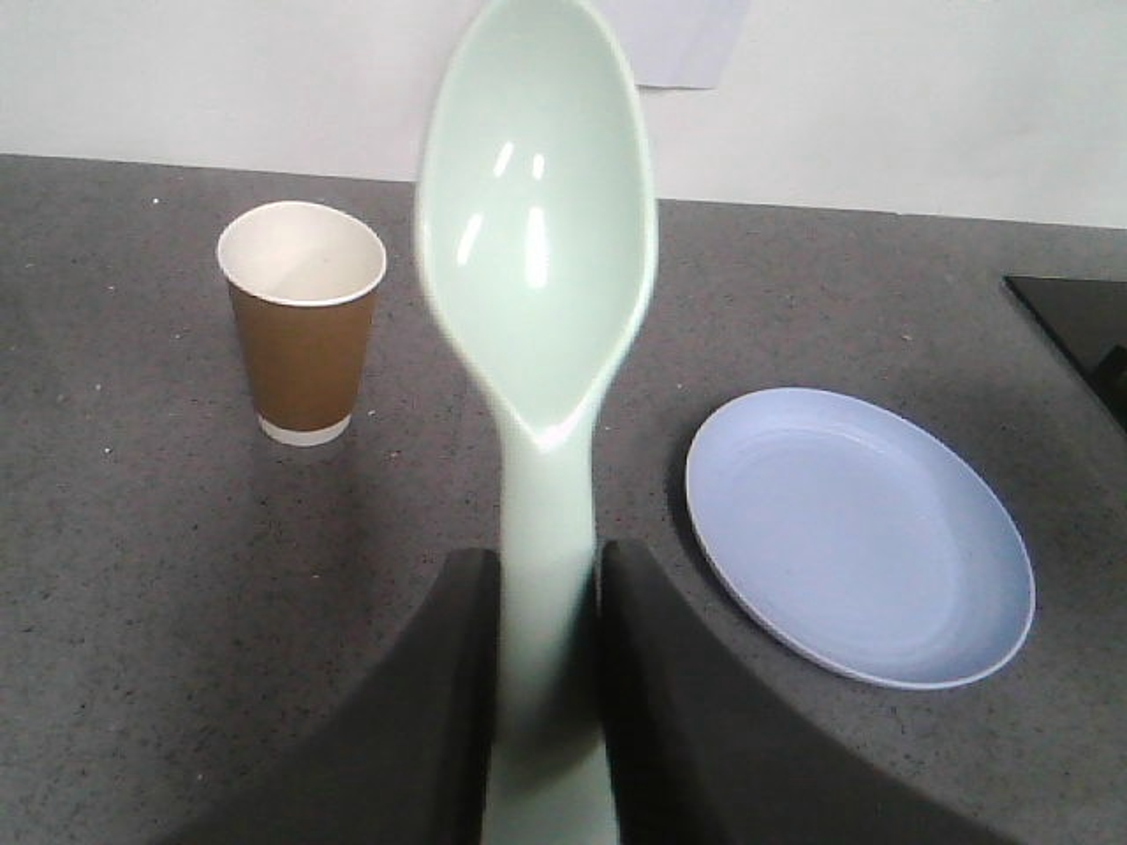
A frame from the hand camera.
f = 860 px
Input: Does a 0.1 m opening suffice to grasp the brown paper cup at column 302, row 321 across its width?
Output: Yes
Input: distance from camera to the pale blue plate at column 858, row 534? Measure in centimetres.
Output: 56.9 cm
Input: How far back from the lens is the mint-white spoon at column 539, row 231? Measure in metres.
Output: 0.134 m
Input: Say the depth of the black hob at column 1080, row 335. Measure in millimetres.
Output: 785 mm
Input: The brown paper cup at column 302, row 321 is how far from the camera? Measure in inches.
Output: 17.8 in
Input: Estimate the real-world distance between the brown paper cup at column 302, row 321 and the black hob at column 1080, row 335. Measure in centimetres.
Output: 68.9 cm
